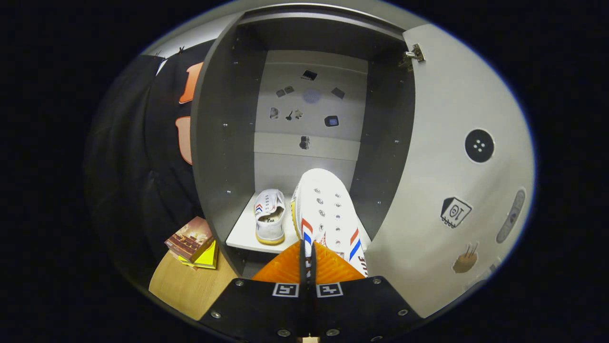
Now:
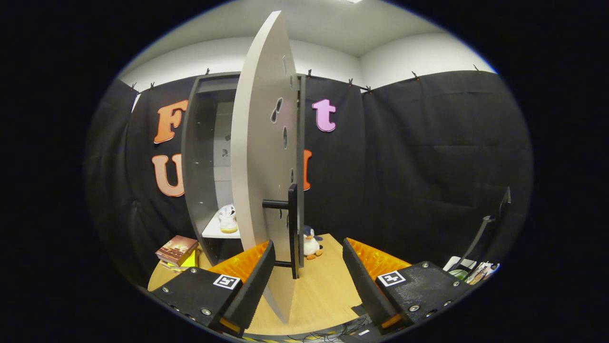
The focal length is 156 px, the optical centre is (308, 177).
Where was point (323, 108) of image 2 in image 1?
hidden
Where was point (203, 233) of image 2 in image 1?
[228, 240]
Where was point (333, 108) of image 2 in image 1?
hidden
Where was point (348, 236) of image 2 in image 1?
hidden
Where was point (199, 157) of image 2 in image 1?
[230, 117]
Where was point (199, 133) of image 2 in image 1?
[234, 78]
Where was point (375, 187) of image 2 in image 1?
hidden
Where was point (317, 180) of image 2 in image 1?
hidden
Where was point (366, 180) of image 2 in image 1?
hidden
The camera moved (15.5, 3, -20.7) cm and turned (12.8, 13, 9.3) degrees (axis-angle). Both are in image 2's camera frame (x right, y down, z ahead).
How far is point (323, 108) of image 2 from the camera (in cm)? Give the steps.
In image 1: hidden, so can't triangulate
Depth ≈ 100.3 cm
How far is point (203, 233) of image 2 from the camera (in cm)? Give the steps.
In image 1: (228, 240)
Lens distortion: too large to triangulate
Depth ≈ 40.0 cm
